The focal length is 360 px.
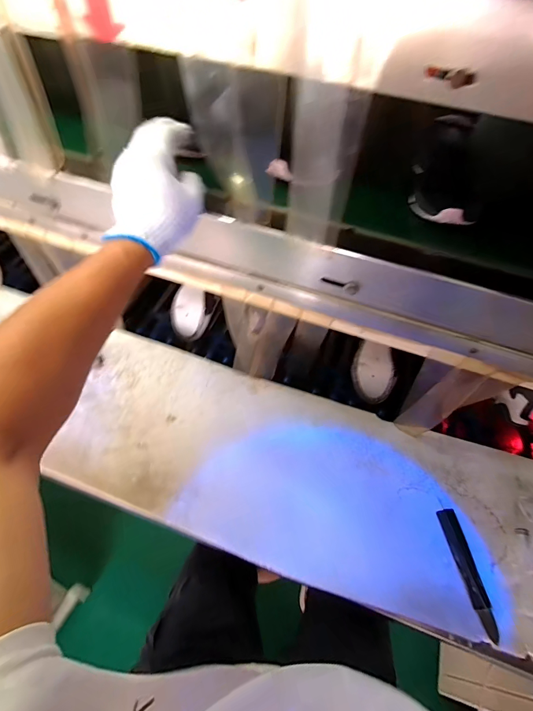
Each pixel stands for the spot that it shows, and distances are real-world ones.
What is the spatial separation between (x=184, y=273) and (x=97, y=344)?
240 millimetres

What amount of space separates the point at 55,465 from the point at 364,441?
1.721 ft

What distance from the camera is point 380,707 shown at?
28.1cm

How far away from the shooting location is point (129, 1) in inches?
15.76

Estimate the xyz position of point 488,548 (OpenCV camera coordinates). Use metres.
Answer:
(0.339, 0.296, 0.547)

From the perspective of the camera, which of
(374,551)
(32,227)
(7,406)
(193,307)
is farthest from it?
(193,307)

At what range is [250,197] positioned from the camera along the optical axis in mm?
472

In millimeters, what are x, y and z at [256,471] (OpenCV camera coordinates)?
(-17, 194, 598)

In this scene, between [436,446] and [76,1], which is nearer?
[76,1]

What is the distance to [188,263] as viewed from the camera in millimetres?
540

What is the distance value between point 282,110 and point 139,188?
0.168 meters

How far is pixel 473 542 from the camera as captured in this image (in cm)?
55.9

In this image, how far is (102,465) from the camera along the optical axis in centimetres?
59.2

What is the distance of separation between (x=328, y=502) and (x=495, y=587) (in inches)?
10.41

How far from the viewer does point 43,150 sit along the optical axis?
480 millimetres

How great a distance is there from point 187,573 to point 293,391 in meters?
0.394

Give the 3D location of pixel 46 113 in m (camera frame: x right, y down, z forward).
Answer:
(-0.282, -0.311, 0.458)

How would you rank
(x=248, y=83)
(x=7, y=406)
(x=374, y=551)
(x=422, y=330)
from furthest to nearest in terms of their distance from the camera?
(x=374, y=551), (x=422, y=330), (x=248, y=83), (x=7, y=406)

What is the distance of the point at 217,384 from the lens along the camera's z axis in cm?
69.0

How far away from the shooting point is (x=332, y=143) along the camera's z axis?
341 mm

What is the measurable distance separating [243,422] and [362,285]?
324mm

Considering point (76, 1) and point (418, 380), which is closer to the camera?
point (76, 1)
